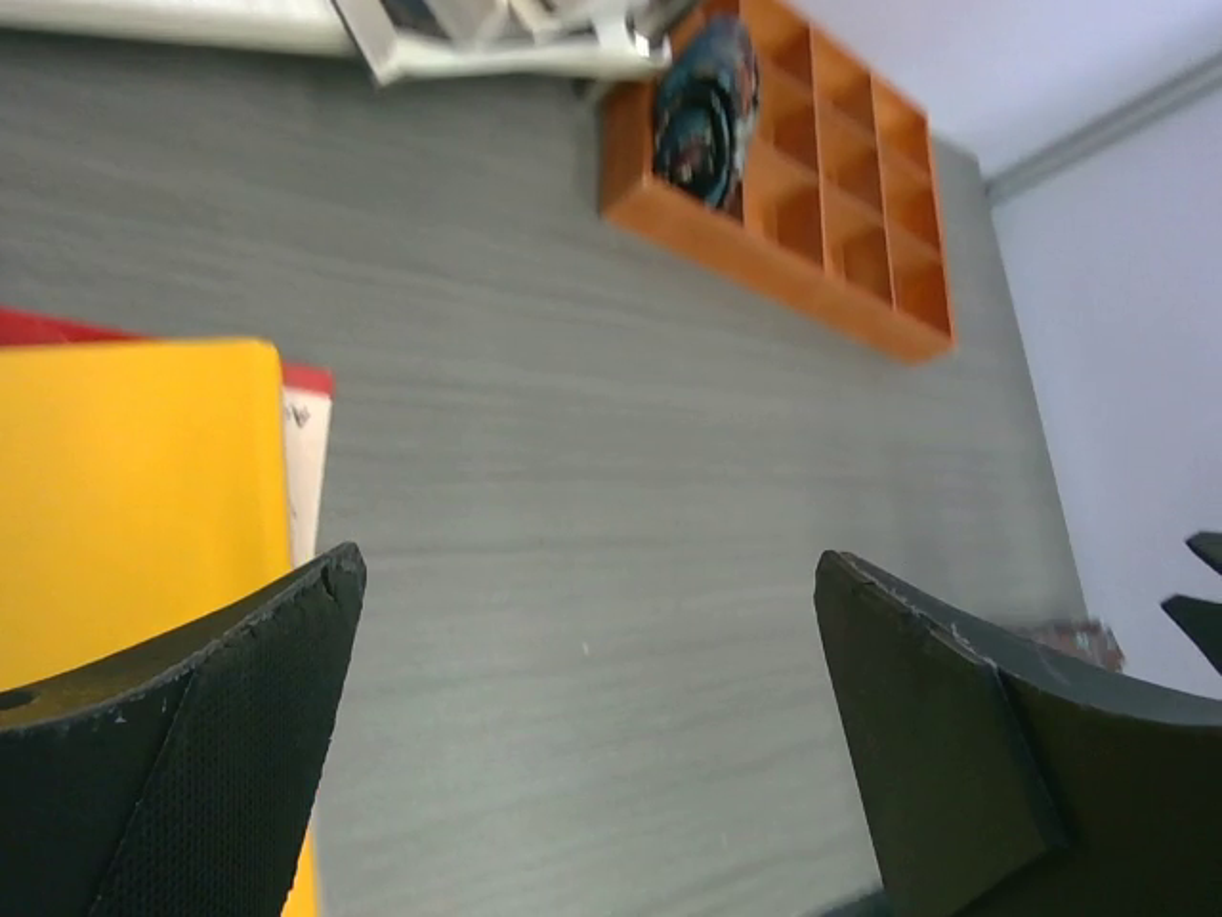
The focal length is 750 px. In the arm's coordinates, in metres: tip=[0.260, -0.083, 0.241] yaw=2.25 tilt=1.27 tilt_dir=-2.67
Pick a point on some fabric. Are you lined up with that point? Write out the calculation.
Fabric: pixel (707, 106)
Spot straight below the gripper: (304, 646)
Offset right in the image ~ 0.173 m
Offset up in the image ~ 0.323 m
Image right, in the arm's axes = (cos(yaw), sin(yaw)) = (cos(2.25), sin(2.25)) = (-0.628, 0.778)
Image up, in the arm's axes = (-sin(yaw), cos(yaw)) = (-0.778, -0.628)
Move = offset right * image right + offset up * image up = 0.173 * (-0.628, 0.778) + 0.323 * (-0.778, -0.628) = (-0.360, -0.068) m
Goal = tip + move = (0.260, -0.083) + (-0.360, -0.068) = (-0.100, -0.151) m
Distance to move = sqrt((-0.360)**2 + (-0.068)**2) = 0.366 m
Lined up (within 0.02 m)? 0.366 >= 0.02, so no
